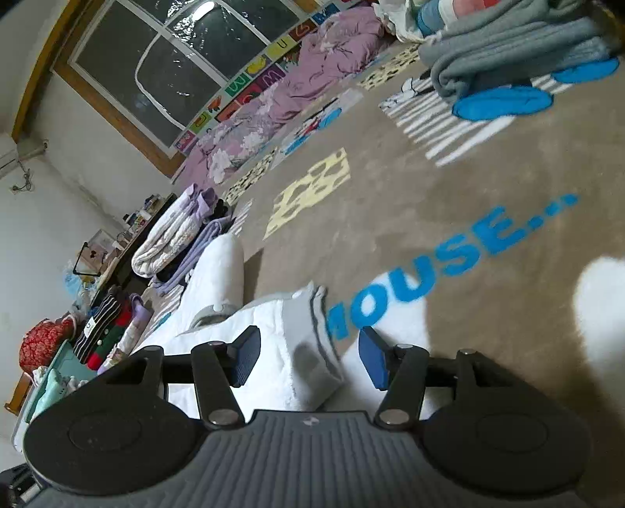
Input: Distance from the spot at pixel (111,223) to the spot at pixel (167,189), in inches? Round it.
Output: Roughly 26 in in a straight line.
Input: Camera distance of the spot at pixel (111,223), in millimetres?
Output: Approximately 2025 mm.
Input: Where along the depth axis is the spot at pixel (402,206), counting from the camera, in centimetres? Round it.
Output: Roughly 21 cm from the viewpoint.
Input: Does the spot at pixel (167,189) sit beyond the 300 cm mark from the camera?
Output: no
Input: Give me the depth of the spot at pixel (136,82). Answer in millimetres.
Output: I'd estimate 1396 mm.
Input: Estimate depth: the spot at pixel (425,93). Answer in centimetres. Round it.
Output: Maybe 33 cm.
